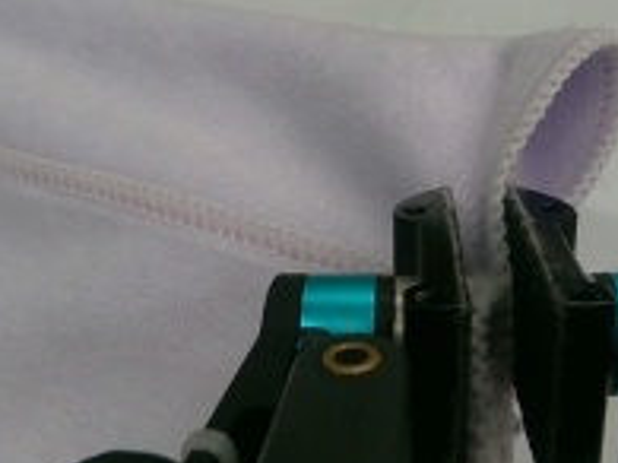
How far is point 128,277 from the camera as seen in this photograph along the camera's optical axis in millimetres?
164

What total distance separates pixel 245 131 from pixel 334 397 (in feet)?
0.367

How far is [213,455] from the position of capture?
2.51 inches

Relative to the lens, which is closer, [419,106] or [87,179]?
[419,106]

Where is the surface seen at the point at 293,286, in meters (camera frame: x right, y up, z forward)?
(-0.002, -0.007, 0.086)

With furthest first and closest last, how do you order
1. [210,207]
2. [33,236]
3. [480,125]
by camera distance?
1. [33,236]
2. [210,207]
3. [480,125]

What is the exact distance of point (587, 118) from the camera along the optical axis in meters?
0.139

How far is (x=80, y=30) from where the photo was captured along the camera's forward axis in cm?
19.5

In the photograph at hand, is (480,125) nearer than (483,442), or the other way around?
(483,442)

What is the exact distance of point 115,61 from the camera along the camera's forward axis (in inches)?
7.45

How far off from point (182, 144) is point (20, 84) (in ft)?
0.182

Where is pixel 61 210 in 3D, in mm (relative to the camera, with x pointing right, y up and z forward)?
(-59, 5, 179)

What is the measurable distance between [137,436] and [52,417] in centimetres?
2.2

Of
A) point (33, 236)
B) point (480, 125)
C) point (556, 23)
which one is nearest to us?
point (480, 125)

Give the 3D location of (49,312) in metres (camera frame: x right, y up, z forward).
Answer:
(-0.060, -0.019, 0.171)

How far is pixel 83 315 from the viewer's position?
0.166m

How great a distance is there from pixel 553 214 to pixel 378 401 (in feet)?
0.145

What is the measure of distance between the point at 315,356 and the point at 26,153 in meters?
0.141

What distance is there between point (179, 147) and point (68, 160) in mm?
30

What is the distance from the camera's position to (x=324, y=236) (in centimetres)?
14.7

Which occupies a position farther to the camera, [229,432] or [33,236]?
[33,236]

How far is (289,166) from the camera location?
0.522 feet

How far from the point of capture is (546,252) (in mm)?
83
